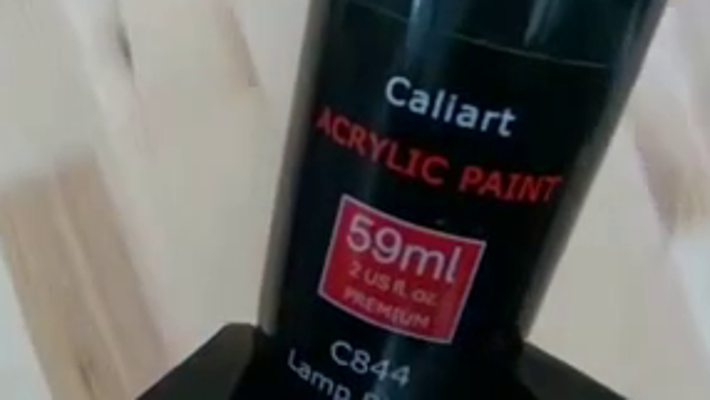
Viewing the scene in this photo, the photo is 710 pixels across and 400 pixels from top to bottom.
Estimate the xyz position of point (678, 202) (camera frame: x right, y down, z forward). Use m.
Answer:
(0.082, 0.001, 0.212)

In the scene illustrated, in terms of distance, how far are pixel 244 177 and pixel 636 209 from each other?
0.10 meters

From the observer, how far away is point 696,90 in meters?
0.21

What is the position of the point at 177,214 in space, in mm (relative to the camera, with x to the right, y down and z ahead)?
(-51, 4, 225)

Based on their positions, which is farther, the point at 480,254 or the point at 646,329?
the point at 646,329

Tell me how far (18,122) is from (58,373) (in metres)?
0.07

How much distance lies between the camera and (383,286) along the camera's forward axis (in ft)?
0.26

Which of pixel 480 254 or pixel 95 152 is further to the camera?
pixel 95 152

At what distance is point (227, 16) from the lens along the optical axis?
0.22 metres

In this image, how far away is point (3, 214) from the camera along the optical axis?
0.756ft

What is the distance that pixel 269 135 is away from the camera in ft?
0.73

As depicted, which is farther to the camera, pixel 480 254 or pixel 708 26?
pixel 708 26

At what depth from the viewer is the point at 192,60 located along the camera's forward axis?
0.733 ft

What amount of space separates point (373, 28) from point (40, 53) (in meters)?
0.18

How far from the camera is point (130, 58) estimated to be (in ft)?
0.74

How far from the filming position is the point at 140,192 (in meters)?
0.23

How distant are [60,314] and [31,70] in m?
0.07

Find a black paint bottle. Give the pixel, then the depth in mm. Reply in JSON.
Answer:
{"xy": [477, 192], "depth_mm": 75}
